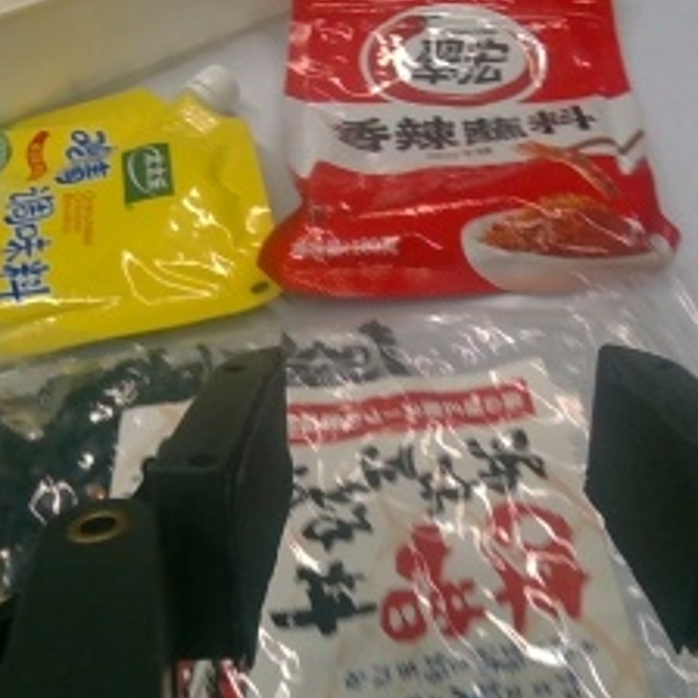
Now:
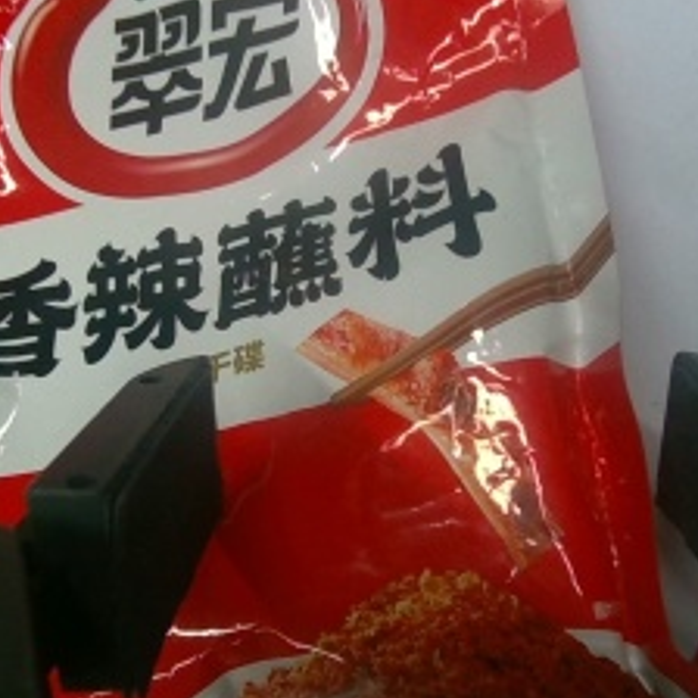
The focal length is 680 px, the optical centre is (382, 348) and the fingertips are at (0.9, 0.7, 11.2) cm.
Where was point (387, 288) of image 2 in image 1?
[549, 136]
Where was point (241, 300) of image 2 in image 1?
[476, 138]
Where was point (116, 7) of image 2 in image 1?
[423, 36]
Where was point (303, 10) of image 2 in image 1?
[510, 54]
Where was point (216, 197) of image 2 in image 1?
[461, 110]
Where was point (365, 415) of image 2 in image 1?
[547, 162]
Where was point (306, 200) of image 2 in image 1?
[506, 117]
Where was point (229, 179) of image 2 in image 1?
[468, 105]
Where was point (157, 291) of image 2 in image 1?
[432, 134]
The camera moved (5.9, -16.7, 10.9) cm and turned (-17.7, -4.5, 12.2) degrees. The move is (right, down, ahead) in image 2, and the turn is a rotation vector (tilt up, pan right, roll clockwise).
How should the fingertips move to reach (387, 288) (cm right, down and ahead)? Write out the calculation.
Match in image 1: (549, 136)
Lens distortion: small
With the camera's turn undone = (549, 136) rotated by (17.7, 4.5, -12.2) degrees = (558, -182)
Shift in y = -182 - 288 = -470 px
Pixels from centre = -182 - 348 = -530 px
Depth = (focal length * move down - pixels from centre * move ahead) / shift = (680 * (-16.7) - (-530) * 10.9) / (-470) = (-11356 - (-5777)) / (-470) = -5579 / (-470) = 11.9 cm
Right of the camera = (x - centre x) * depth / focal length = (387 - 382) * 11.9 / 680 = 0.1 cm
Down from the camera = (y - centre y) * depth / focal length = (288 - 348) * 11.9 / 680 = -1.1 cm
From the fingertips = (right, down, depth) - fingertips = (0.1, -1.1, 11.9) - (0.9, 0.7, 11.2) = (-0.8, -1.8, 0.7) cm
Between the fingers? maybe
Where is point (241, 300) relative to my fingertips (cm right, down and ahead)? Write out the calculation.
Match in image 1: (476, 138)
Lens distortion: small
With the camera's turn undone = (476, 138) rotated by (17.7, 4.5, -12.2) degrees = (471, -155)
Shift in y = -155 - 300 = -455 px
Pixels from centre = -155 - 348 = -503 px
Depth = (focal length * move down - pixels from centre * move ahead) / shift = (680 * (-16.7) - (-503) * 10.9) / (-455) = (-11356 - (-5482.7)) / (-455) = -5873.3 / (-455) = 12.9 cm
Right of the camera = (x - centre x) * depth / focal length = (241 - 382) * 12.9 / 680 = -2.7 cm
Down from the camera = (y - centre y) * depth / focal length = (300 - 348) * 12.9 / 680 = -0.9 cm
From the fingertips = (right, down, depth) - fingertips = (-2.7, -0.9, 12.9) - (0.9, 0.7, 11.2) = (-3.6, -1.6, 1.7) cm
Between the fingers? no
